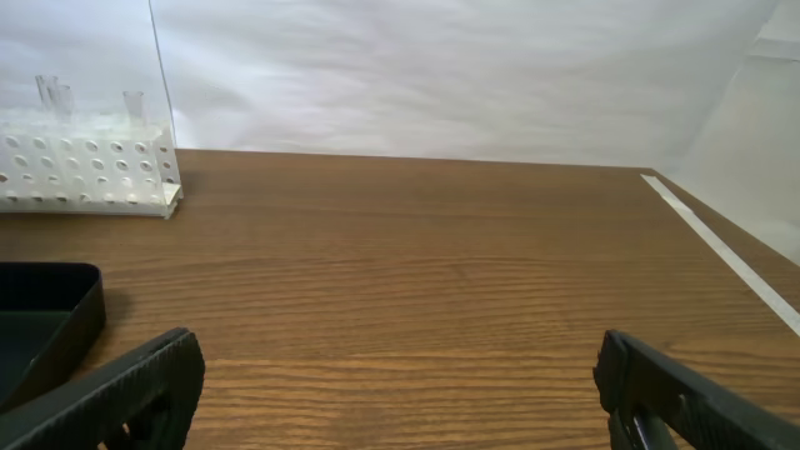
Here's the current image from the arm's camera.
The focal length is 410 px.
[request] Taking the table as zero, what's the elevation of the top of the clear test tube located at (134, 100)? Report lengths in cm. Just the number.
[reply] 12.3
